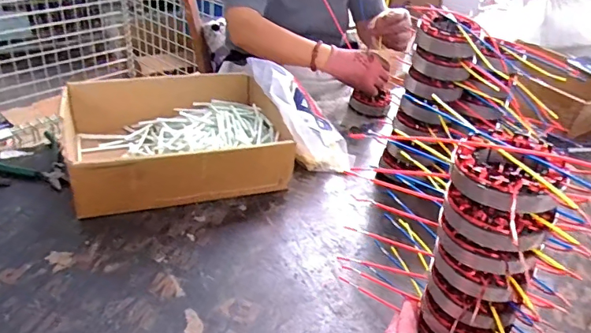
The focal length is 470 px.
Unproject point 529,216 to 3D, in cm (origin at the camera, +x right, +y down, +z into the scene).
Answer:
(18.2, 3.9, 36.7)

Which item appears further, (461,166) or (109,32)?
(109,32)

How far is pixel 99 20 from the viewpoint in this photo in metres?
2.010

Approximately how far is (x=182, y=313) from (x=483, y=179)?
0.359m

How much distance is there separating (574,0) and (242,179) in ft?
3.480

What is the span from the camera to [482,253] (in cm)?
39.4

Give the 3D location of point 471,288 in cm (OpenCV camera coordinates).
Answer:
(15.7, 10.9, 41.9)

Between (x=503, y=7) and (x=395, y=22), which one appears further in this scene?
(x=503, y=7)

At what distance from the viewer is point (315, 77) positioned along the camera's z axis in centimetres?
122.6

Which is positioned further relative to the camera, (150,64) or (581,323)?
(150,64)

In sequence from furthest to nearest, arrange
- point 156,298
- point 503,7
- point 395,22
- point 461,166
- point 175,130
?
1. point 503,7
2. point 395,22
3. point 175,130
4. point 156,298
5. point 461,166

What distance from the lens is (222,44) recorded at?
1.351 meters

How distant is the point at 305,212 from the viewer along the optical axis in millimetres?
705

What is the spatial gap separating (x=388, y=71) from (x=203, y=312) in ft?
2.005

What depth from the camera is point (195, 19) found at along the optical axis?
4.380 ft

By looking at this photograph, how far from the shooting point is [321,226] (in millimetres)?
684

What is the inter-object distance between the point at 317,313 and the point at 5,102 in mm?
1862

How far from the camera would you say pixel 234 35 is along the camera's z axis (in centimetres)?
109.3

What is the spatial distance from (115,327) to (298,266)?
0.232m

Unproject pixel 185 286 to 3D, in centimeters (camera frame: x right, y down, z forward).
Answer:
(-13.4, 14.6, 57.1)

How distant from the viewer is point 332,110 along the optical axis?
993 mm

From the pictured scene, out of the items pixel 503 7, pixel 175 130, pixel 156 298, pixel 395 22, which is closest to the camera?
pixel 156 298

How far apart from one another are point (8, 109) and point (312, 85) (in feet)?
4.707
